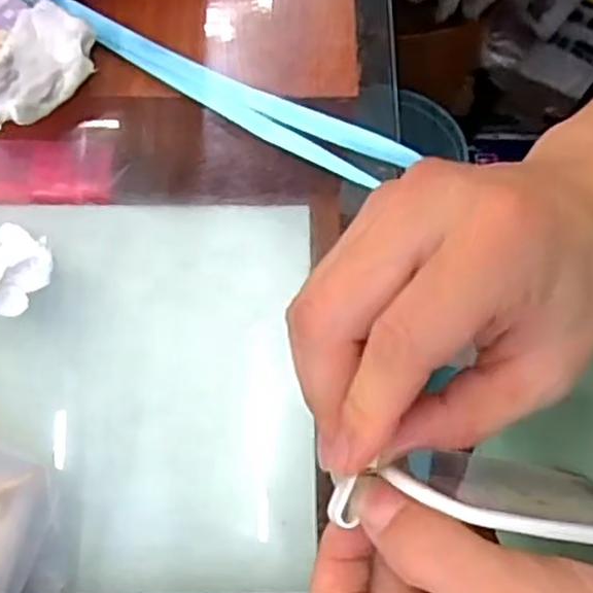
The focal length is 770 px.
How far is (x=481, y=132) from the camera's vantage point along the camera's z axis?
5.358ft

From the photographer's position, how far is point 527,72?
1364 mm

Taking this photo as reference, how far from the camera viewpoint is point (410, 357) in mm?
214

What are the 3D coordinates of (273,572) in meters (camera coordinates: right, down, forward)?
(-0.014, 0.159, 0.432)

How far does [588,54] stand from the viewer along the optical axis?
126.0 cm

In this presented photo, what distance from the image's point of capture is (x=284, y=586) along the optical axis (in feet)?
1.412

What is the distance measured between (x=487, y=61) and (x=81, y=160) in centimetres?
104.4

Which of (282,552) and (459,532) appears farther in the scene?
(282,552)

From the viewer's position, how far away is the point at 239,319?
1.622ft

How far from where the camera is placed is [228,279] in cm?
51.1

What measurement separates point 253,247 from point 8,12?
23.8 cm

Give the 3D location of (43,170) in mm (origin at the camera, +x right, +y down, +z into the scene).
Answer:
(-186, -92, 557)

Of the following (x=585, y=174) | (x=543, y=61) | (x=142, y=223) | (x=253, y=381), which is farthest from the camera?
(x=543, y=61)

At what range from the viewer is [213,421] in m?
0.463

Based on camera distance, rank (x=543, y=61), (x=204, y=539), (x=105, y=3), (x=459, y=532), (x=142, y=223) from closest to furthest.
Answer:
(x=459, y=532) → (x=204, y=539) → (x=142, y=223) → (x=105, y=3) → (x=543, y=61)

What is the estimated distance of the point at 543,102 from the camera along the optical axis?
1528 millimetres

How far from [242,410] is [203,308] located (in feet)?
0.243

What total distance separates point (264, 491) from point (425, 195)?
0.276 m

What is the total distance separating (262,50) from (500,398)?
14.73 inches

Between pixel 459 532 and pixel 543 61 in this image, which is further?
pixel 543 61

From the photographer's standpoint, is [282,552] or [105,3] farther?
[105,3]

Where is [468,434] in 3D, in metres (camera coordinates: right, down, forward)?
(0.053, 0.043, 0.242)

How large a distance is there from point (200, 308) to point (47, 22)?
8.37 inches
